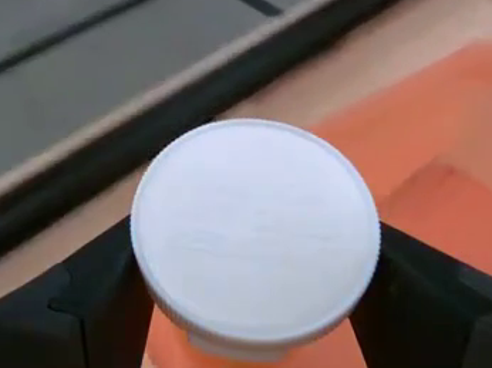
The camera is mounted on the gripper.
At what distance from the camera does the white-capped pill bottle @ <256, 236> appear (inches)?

3.2 inches

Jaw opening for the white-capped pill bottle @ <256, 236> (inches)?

1.8 inches

